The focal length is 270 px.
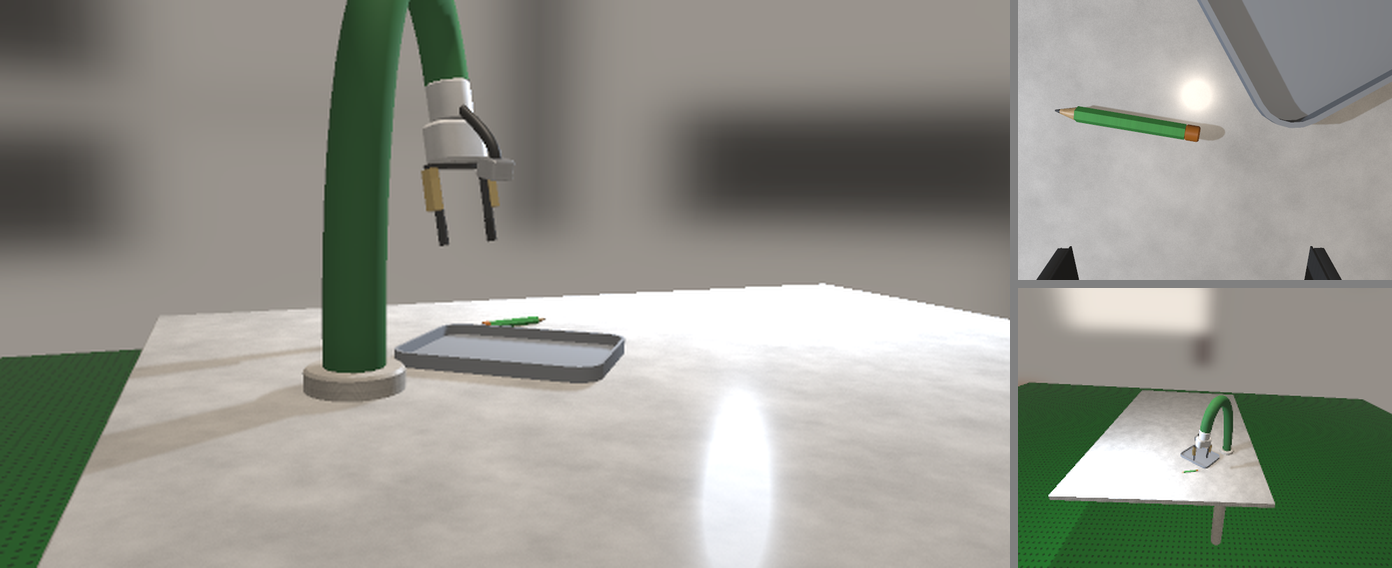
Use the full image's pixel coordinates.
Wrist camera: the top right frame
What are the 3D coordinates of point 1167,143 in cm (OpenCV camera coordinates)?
(-2.5, 0.2, 18.5)

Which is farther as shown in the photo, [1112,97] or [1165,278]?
[1165,278]

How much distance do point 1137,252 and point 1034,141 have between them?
0.106m

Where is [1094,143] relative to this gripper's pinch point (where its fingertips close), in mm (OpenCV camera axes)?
(-71, -37, 101)

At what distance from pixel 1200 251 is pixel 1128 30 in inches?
6.26

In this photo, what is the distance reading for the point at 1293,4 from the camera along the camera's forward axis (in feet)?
0.541

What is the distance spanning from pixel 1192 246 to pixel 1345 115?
0.139 meters

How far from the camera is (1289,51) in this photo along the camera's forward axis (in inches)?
6.68

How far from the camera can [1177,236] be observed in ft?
0.647

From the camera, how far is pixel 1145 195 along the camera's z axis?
192mm

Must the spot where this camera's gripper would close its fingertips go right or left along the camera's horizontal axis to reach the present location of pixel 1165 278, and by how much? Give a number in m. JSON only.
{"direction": "left", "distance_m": 0.025}

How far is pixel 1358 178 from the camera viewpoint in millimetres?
187

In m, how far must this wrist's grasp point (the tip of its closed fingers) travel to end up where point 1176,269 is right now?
0.131

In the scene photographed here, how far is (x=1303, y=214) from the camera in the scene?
0.630 feet

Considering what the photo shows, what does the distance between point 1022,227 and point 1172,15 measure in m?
0.182

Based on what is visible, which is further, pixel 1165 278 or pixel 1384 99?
pixel 1165 278

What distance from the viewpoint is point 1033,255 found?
0.202 m

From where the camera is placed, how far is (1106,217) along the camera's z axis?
7.69 inches

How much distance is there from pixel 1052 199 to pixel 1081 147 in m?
0.045

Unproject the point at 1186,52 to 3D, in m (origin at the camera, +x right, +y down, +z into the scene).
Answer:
(-0.012, -0.056, 0.174)

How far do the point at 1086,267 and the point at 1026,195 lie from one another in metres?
0.068

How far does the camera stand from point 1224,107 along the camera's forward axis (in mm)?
180

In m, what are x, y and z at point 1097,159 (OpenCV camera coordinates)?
(-0.074, 0.013, 0.188)

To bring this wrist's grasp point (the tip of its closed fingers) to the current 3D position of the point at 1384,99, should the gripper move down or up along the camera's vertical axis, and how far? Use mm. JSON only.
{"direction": "up", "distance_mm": 65}
